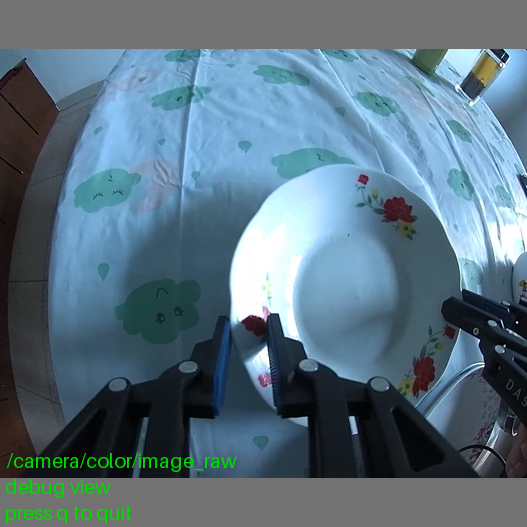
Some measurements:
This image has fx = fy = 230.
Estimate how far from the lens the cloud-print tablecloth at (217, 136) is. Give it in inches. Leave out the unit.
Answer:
7.2
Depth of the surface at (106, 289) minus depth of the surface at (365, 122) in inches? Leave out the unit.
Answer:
-2.1
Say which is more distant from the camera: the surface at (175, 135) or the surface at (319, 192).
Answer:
surface at (175, 135)
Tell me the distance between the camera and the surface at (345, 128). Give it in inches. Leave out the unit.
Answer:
7.7
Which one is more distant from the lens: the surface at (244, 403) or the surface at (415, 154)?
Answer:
surface at (415, 154)
